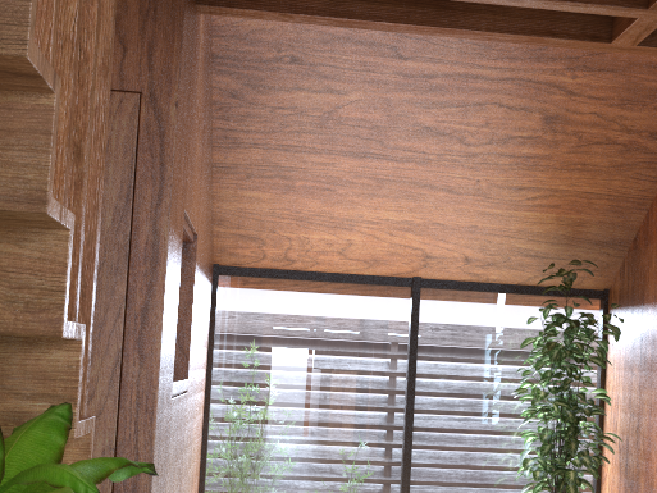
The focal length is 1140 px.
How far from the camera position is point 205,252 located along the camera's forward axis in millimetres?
5795

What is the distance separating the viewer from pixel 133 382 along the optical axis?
3.63 metres

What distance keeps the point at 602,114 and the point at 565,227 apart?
913mm

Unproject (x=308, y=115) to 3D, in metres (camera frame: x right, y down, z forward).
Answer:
(-0.10, -0.64, 5.67)

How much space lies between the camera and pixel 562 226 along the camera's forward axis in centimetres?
632

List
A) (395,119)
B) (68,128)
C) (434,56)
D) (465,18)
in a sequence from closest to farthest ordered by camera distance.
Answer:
(68,128), (465,18), (434,56), (395,119)

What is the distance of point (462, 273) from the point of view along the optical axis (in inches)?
264

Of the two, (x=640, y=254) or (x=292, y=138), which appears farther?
(x=640, y=254)

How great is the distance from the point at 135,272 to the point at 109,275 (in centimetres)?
8

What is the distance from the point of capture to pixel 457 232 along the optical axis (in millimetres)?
6388

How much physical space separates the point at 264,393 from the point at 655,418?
7.36 feet

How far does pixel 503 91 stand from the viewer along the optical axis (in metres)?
5.49

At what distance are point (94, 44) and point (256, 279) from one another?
178 inches

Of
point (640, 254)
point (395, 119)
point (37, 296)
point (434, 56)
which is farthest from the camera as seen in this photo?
point (640, 254)

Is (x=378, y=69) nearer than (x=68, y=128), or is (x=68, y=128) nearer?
(x=68, y=128)

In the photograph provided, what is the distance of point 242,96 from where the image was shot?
558 centimetres

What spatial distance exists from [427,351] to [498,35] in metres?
2.81

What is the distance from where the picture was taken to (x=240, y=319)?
6.69m

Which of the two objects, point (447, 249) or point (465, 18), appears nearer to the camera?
point (465, 18)

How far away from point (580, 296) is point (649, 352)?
0.54 metres

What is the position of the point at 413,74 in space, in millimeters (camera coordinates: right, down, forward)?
(404, -815, 5424)

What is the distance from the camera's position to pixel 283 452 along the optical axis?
6.62 m

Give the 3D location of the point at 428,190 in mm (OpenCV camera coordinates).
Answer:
(538, -302, 6098)
